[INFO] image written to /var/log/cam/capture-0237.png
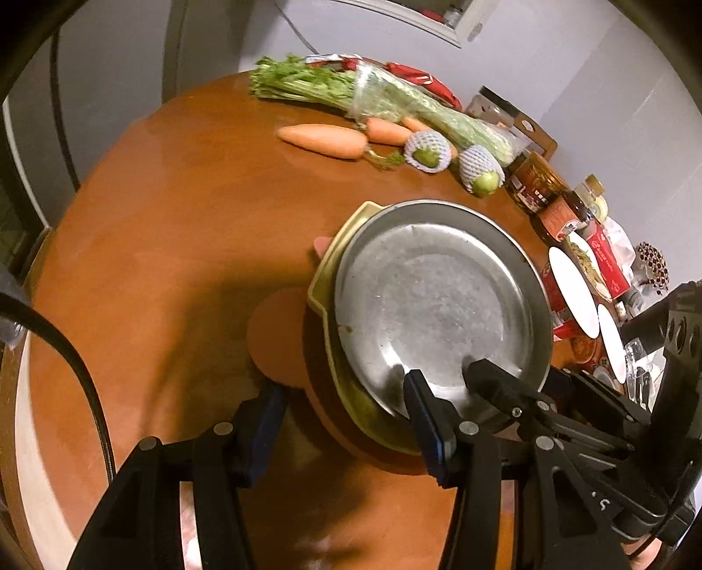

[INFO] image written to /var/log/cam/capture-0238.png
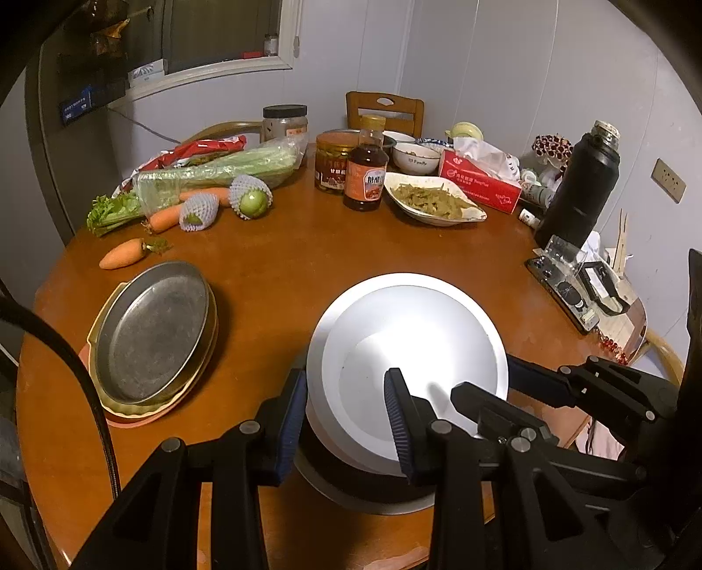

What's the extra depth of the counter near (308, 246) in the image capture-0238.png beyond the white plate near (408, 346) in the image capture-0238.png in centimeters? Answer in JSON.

{"result_cm": 16.1}

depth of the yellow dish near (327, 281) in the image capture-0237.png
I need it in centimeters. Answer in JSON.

{"result_cm": 13.0}

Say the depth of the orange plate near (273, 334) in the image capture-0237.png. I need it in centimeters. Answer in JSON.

{"result_cm": 12.3}

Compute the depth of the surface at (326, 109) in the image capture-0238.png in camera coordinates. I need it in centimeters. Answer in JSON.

{"result_cm": 112.5}

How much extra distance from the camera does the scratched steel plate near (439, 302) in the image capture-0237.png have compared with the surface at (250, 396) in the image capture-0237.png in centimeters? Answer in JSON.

{"result_cm": 2.2}

